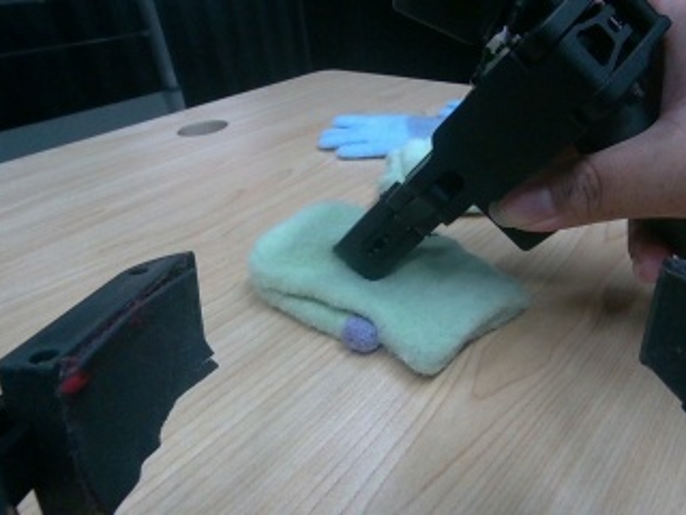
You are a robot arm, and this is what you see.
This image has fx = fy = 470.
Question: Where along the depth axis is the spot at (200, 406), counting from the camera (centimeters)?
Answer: Somewhere near 17.3 cm.

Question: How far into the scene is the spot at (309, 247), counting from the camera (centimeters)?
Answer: Depth: 21.4 cm.

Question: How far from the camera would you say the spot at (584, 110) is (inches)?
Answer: Somewhere near 4.8 in.

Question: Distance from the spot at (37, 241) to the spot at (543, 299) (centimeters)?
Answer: They're about 29.8 cm apart.

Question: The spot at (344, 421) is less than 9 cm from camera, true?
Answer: No.

